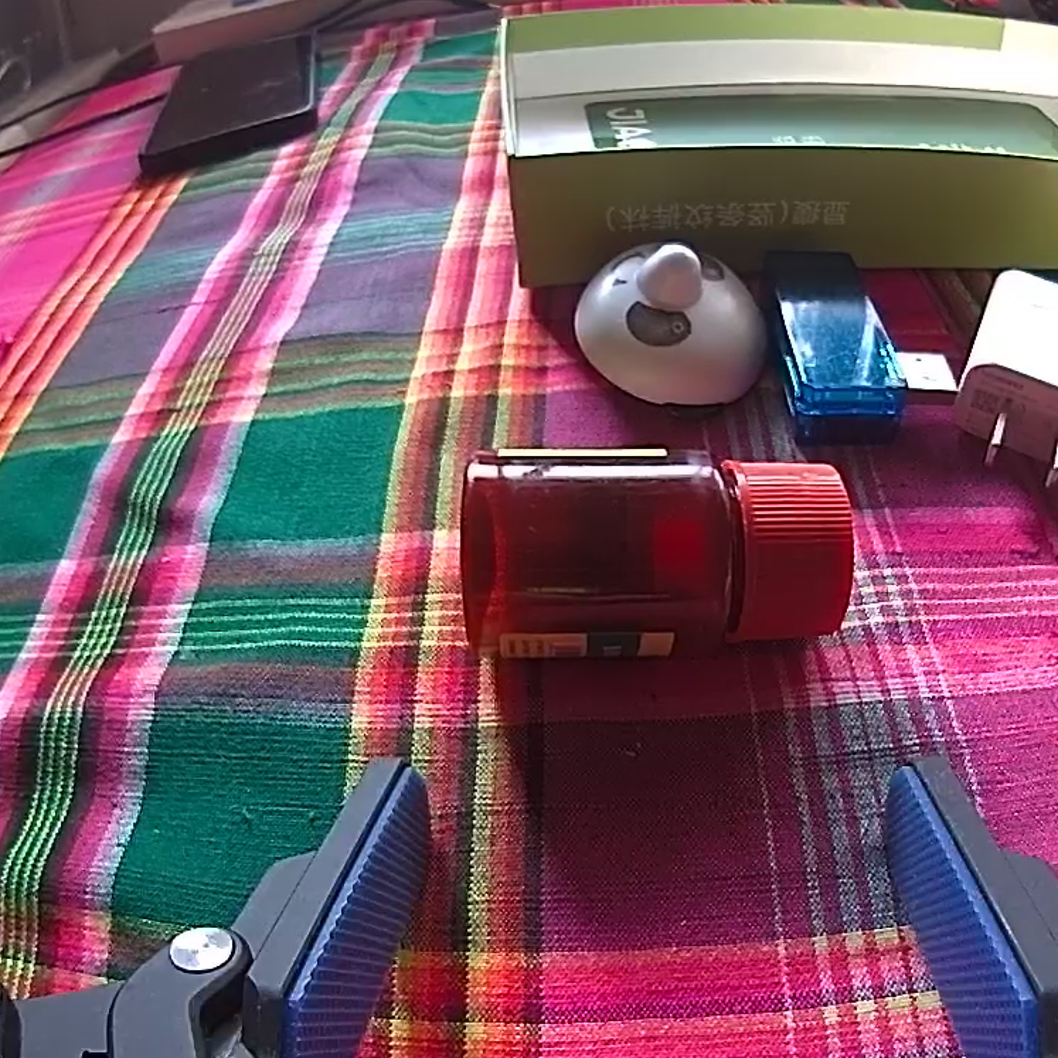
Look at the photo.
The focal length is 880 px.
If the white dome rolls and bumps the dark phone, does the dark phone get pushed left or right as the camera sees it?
Left.
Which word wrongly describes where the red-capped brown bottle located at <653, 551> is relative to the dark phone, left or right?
Left.
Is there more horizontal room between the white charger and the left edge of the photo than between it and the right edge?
Yes.
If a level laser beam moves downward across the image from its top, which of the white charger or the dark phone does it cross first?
The dark phone.
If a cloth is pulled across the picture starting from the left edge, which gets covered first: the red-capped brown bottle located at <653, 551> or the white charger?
The red-capped brown bottle.
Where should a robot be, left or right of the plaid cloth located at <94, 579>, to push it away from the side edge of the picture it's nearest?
Left.
